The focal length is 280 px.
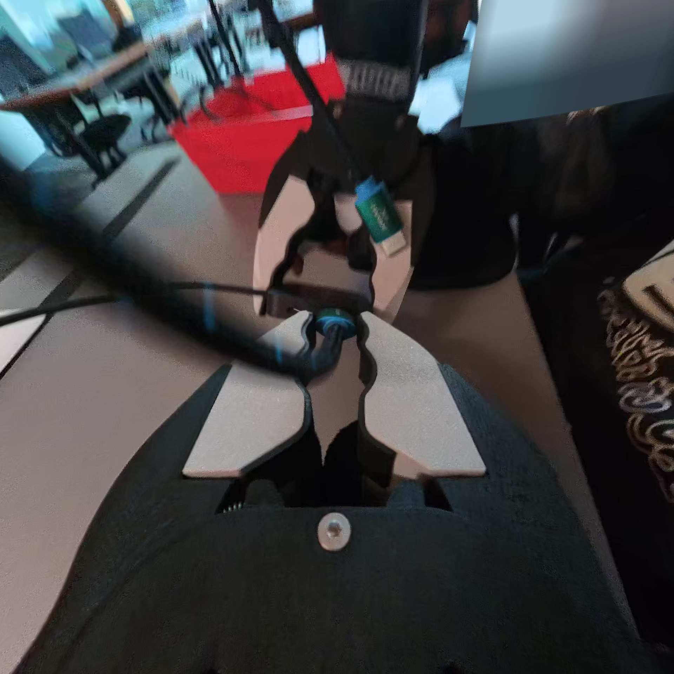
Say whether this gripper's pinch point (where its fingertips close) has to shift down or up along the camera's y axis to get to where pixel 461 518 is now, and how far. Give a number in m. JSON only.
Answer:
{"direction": "down", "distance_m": 0.042}

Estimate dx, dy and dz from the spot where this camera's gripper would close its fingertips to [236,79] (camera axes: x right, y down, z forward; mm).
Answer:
(-174, -437, 347)

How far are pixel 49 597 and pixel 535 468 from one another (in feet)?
1.012

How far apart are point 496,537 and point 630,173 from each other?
0.342 meters

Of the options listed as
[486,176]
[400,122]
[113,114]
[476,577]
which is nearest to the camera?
[476,577]

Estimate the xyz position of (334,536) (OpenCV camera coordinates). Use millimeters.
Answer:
(0, 37, 53)

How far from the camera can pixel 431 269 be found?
26.3cm

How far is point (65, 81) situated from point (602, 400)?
9.104ft

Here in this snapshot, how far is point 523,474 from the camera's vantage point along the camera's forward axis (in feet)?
0.203

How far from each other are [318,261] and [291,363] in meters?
0.256

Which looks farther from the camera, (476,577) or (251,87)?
(251,87)

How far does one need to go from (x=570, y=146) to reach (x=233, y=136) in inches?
14.90

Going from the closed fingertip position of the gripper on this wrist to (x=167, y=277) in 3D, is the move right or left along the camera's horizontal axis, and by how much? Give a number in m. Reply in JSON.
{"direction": "left", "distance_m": 0.224}

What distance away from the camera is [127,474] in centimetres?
6.2

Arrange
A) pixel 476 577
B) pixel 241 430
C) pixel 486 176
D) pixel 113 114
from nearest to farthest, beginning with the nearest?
1. pixel 476 577
2. pixel 241 430
3. pixel 486 176
4. pixel 113 114

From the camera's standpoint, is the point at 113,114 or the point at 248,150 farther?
the point at 113,114

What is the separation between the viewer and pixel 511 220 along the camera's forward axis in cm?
28.1

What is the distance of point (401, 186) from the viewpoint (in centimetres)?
17.6

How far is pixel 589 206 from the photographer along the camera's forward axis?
0.261 meters

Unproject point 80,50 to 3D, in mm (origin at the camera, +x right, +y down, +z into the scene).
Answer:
(-1633, -1830, 1804)

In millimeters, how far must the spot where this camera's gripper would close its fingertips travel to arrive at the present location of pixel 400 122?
132

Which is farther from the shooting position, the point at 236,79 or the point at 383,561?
the point at 236,79

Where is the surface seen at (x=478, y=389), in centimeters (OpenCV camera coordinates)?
(10.4, 3.9, 20.7)

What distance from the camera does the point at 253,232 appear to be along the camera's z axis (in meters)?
0.392

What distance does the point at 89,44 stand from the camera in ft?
8.632

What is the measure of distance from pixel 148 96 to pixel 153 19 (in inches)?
44.14

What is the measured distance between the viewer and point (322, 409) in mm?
225
